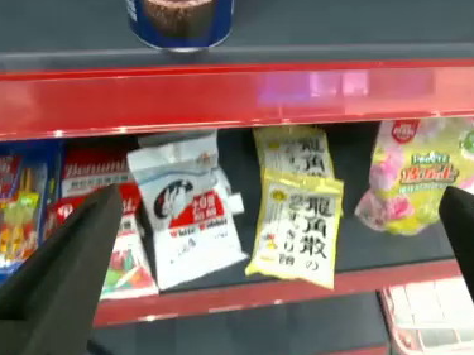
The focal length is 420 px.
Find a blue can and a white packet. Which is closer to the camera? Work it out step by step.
Blue can: at (180, 15), depth ≈ 22.9 cm
White packet: at (175, 168), depth ≈ 64.7 cm
Depths: 22.9 < 64.7
Closer to the camera: blue can
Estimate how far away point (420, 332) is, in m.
1.026
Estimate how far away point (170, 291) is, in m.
0.604
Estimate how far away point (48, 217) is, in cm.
62.1
